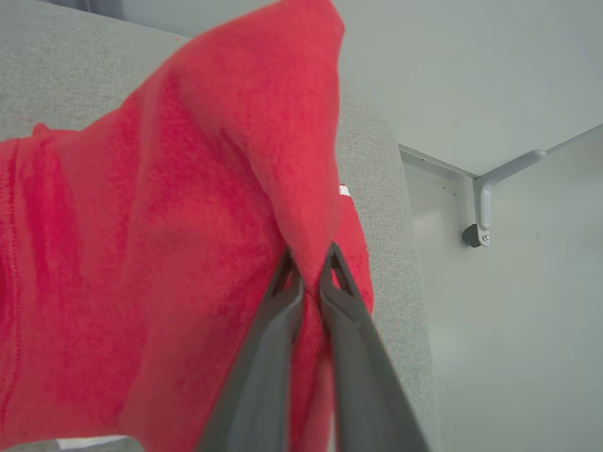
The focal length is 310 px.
The distance between the lens and the surface at (551, 348) is 84.6 centimeters.
The distance between the lens and the surface at (9, 118) is 19.4 centimeters.
The distance between the lens and the surface at (556, 383) is 81.6 centimeters.
The distance between the lens and the surface at (536, 374) is 81.3 centimeters.
The distance between the lens and the surface at (51, 63) is 21.9 centimeters.
The distance between the lens and the surface at (360, 129) is 33.9 centimeters.
The range from the camera to the surface at (59, 16) is 23.7 centimeters.
Measured point to point, the surface at (360, 129) and the surface at (51, 63) are 27.7 centimeters apart.
